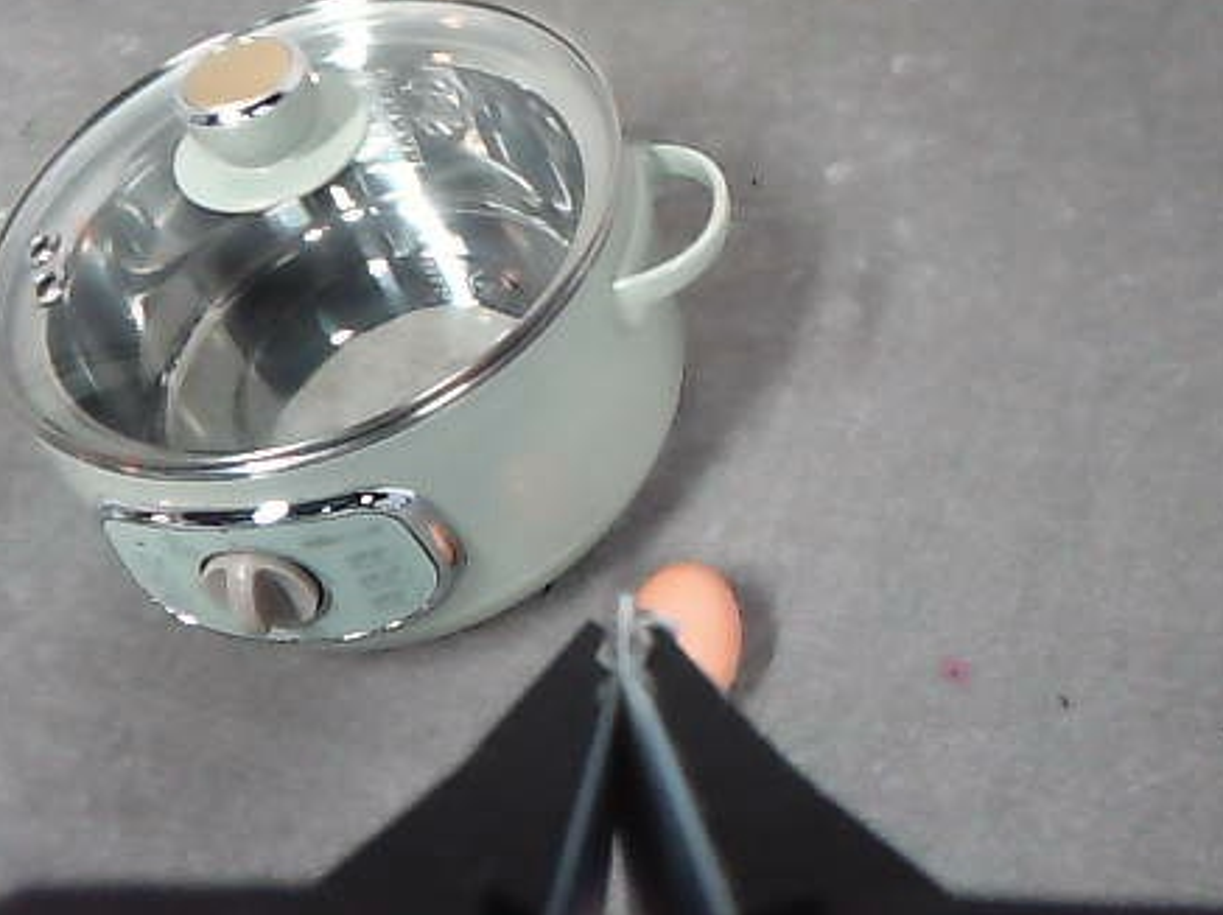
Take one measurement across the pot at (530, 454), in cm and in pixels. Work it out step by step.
True size ≈ 21.9 cm
Opposite edges: (94, 505), (624, 138)
Size in pixels = √((624 - 94)² + (505 - 138)²) = 645 px
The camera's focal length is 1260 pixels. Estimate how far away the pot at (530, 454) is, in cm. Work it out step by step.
Distance from the camera = focal length · true size / size in pixels = 1260 · 21.9 / 645 = 42.8 cm
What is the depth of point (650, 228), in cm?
45.5
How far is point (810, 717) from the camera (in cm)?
44.3
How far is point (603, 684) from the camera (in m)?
0.111
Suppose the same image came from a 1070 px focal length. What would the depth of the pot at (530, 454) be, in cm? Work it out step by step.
Distance from the camera = focal length · true size / size in pixels = 1070 · 21.9 / 645 = 36.3 cm
